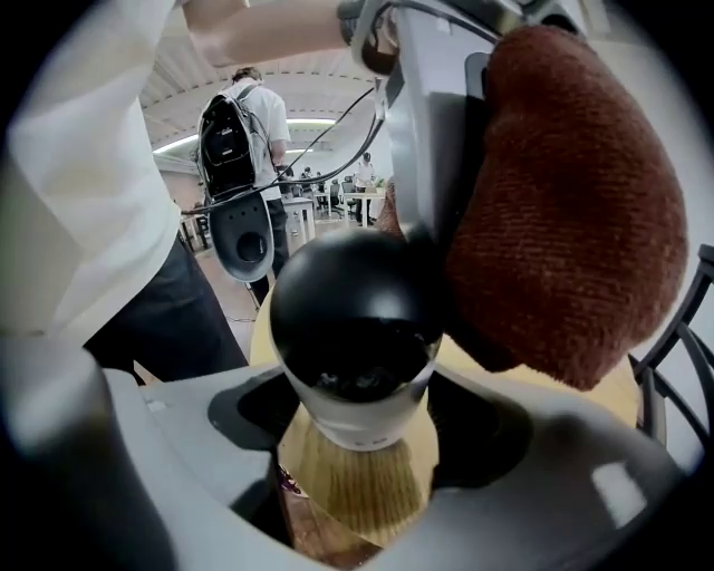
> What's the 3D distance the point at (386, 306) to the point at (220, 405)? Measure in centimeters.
6.2 cm
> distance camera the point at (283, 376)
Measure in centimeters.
6.6 cm
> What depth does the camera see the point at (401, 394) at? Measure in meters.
0.054 m
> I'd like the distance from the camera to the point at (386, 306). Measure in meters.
0.048 m
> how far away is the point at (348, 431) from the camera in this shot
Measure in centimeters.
6.5 cm
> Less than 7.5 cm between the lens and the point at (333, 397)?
yes
